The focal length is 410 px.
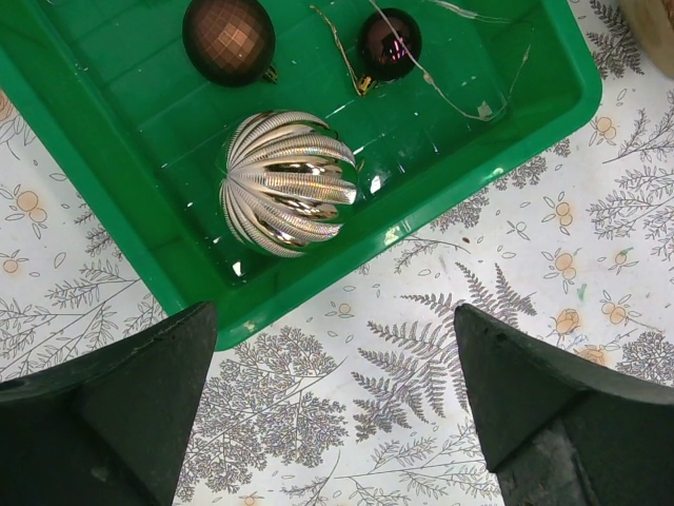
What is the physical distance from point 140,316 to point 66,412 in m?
0.215

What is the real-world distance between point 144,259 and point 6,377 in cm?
15.8

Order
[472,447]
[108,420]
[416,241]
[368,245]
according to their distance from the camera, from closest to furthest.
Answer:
1. [108,420]
2. [368,245]
3. [416,241]
4. [472,447]

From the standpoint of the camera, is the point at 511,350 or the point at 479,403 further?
the point at 479,403

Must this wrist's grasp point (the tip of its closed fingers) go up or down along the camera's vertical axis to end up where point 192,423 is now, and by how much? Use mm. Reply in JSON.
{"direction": "down", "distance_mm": 32}

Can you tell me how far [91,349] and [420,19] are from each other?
0.294 meters

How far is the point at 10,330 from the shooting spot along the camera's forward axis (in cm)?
25.8

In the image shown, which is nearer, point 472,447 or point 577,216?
point 577,216

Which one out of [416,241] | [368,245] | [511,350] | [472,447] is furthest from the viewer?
[472,447]

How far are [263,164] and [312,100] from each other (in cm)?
8.7

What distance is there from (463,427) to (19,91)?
1.086 ft

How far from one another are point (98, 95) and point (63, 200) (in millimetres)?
67

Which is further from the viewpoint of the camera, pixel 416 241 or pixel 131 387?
pixel 416 241

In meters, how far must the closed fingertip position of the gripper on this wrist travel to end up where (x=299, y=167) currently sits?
0.073

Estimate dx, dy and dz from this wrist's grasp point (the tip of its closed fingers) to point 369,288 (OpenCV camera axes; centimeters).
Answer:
(2.2, 0.2, 12.6)

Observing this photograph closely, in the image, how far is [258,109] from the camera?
0.814 feet

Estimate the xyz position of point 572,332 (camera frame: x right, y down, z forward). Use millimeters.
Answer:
(169, 55, 294)

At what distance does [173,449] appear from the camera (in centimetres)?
11.0

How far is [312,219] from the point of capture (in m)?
0.196

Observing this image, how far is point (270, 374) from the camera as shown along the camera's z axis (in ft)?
0.915

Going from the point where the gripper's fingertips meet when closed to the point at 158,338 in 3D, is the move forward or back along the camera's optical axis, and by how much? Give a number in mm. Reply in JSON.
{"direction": "back", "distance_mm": 47}

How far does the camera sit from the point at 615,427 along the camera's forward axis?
0.062m

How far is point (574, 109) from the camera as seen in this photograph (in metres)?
0.204

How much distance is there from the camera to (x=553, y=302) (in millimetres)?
289

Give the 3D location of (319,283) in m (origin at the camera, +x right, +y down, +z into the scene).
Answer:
(-0.010, 0.013, 0.208)

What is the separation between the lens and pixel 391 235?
205 mm

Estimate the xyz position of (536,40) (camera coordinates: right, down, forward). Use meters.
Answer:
(0.103, -0.112, 0.210)
